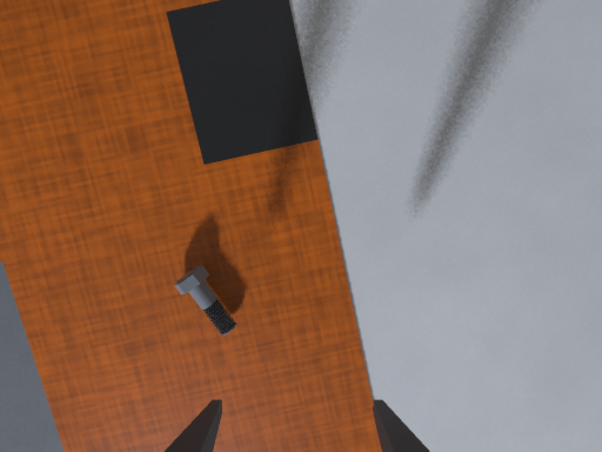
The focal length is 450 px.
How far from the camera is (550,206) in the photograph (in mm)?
144

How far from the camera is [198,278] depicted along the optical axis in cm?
13.2

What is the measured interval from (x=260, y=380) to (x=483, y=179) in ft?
0.318

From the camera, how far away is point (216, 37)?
131 mm

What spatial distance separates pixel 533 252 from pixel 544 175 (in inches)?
0.98

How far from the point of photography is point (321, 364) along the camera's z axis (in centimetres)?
14.7

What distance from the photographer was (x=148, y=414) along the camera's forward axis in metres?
0.147

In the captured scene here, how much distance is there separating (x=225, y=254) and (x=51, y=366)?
6.7 centimetres

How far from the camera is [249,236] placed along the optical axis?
14.0cm

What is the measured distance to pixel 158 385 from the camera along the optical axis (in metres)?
0.145

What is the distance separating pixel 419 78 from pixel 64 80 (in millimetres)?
106

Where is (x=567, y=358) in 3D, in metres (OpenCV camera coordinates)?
(0.090, 0.045, 0.152)

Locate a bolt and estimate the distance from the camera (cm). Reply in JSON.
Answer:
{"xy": [206, 298], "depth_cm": 13.4}

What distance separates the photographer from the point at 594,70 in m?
0.139

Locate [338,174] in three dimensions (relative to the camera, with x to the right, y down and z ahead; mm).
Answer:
(12, -16, 139)
